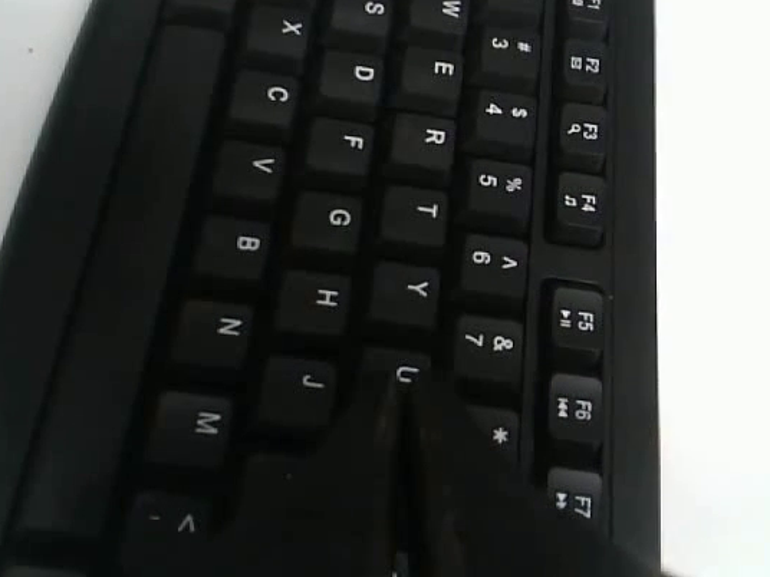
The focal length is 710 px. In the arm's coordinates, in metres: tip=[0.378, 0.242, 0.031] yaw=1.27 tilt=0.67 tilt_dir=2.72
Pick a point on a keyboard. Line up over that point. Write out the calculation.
Keyboard: at (325, 167)
Where the gripper would land: (391, 462)
Gap right in the image ≈ -0.015 m
Gap up in the image ≈ 0.063 m
Image right, in the arm's axes = (cos(yaw), sin(yaw)) = (cos(1.27), sin(1.27)) = (0.296, 0.955)
Image up, in the arm's axes = (-sin(yaw), cos(yaw)) = (-0.955, 0.296)
Move = gap right · image right + gap up · image up = -0.015 · (0.296, 0.955) + 0.063 · (-0.955, 0.296) = (-0.065, 0.004) m
New position = tip + move = (0.378, 0.242) + (-0.065, 0.004) = (0.313, 0.246) m
Distance to move = √((-0.065)² + 0.004²) = 0.065 m
Lined up before the move (within 0.02 m)? 0.065 ≥ 0.02, so no
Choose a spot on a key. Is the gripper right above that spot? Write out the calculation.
Key: at (263, 102)
Where the gripper would land: (391, 462)
Gap right in the image ≈ -0.030 m
Gap up in the image ≈ 0.080 m
Image right, in the arm's axes = (cos(yaw), sin(yaw)) = (cos(1.27), sin(1.27)) = (0.296, 0.955)
Image up, in the arm's axes = (-sin(yaw), cos(yaw)) = (-0.955, 0.296)
Move = gap right · image right + gap up · image up = -0.030 · (0.296, 0.955) + 0.080 · (-0.955, 0.296) = (-0.085, -0.005) m
New position = tip + move = (0.378, 0.242) + (-0.085, -0.005) = (0.293, 0.237) m
Distance to move = √((-0.085)² + (-0.005)²) = 0.085 m
Lined up (within 0.02 m)? 0.085 ≥ 0.02, so no
